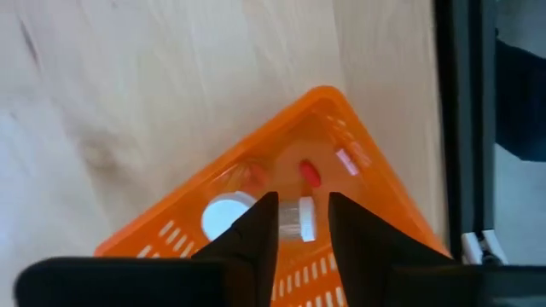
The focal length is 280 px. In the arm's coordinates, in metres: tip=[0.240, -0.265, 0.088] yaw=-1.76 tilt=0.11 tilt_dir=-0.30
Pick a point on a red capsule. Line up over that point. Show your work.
Red capsule: pixel (309, 174)
Spot straight below the gripper: (290, 161)
Offset right in the image ~ 0.012 m
Offset up in the image ~ -0.007 m
Image right, in the arm's axes = (cos(yaw), sin(yaw)) = (cos(-1.76), sin(-1.76)) = (-0.188, -0.982)
Image up, in the arm's axes = (-sin(yaw), cos(yaw)) = (0.982, -0.188)
Move = offset right * image right + offset up * image up = 0.012 * (-0.188, -0.982) + (-0.007) * (0.982, -0.188) = (-0.009, -0.010) m
Goal = tip + move = (0.240, -0.265) + (-0.009, -0.010) = (0.231, -0.275) m
Length of the move = sqrt((-0.009)**2 + (-0.010)**2) = 0.013 m
Lined up already (within 0.02 m)? 0.013 < 0.02, so yes
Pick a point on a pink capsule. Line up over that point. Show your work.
Pink capsule: pixel (347, 159)
Spot straight below the gripper: (290, 161)
Offset right in the image ~ 0.034 m
Offset up in the image ~ 0.001 m
Image right, in the arm's axes = (cos(yaw), sin(yaw)) = (cos(-1.76), sin(-1.76)) = (-0.188, -0.982)
Image up, in the arm's axes = (-sin(yaw), cos(yaw)) = (0.982, -0.188)
Move = offset right * image right + offset up * image up = 0.034 * (-0.188, -0.982) + 0.001 * (0.982, -0.188) = (-0.005, -0.034) m
Goal = tip + move = (0.240, -0.265) + (-0.005, -0.034) = (0.235, -0.299) m
Length of the move = sqrt((-0.005)**2 + (-0.034)**2) = 0.034 m
Lined up already (within 0.02 m)? 0.034 >= 0.02, so no
